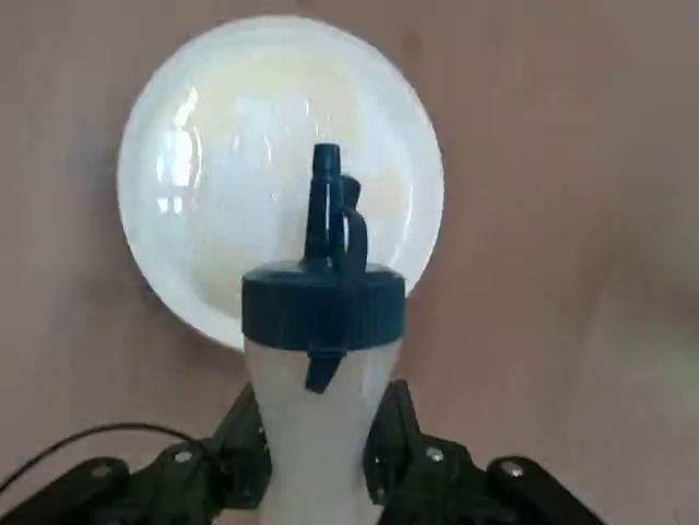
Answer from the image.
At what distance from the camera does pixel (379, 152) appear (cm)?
26.0
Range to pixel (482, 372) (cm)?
33.4
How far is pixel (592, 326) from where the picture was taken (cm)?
37.3
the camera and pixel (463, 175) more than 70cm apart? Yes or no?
No.
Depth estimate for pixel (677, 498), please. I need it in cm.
47.2
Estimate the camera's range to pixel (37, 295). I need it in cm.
21.6
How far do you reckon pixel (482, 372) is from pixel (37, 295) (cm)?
29.8
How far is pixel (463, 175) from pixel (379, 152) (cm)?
7.2
